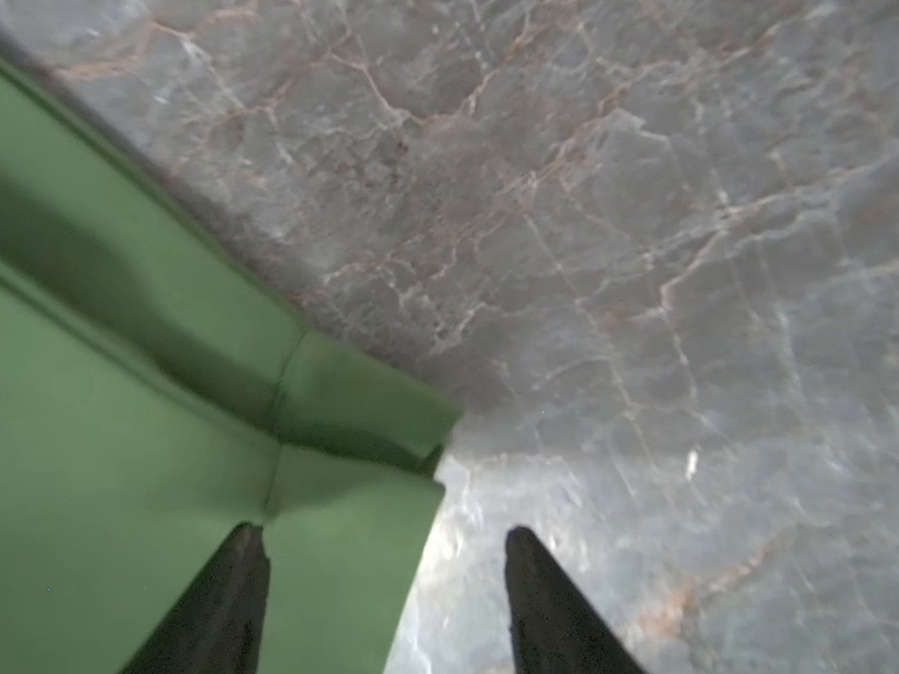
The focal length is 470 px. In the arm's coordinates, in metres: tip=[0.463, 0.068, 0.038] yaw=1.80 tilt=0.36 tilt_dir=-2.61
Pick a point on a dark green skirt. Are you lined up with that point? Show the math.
Dark green skirt: at (35, 392)
Where the gripper would land: (398, 500)
Offset right in the picture ~ -0.087 m
Offset up in the picture ~ 0.023 m
Picture right, in the arm's axes = (cos(yaw), sin(yaw)) = (cos(1.80), sin(1.80)) = (-0.227, 0.974)
Picture up, in the arm's axes = (-sin(yaw), cos(yaw)) = (-0.974, -0.227)
Move = offset right * picture right + offset up * picture up = -0.087 * (-0.227, 0.974) + 0.023 * (-0.974, -0.227) = (-0.003, -0.090) m
New position = tip + move = (0.463, 0.068) + (-0.003, -0.090) = (0.460, -0.022) m
Length of the move = sqrt((-0.003)**2 + (-0.090)**2) = 0.090 m
Lined up (within 0.02 m)? 0.090 >= 0.02, so no
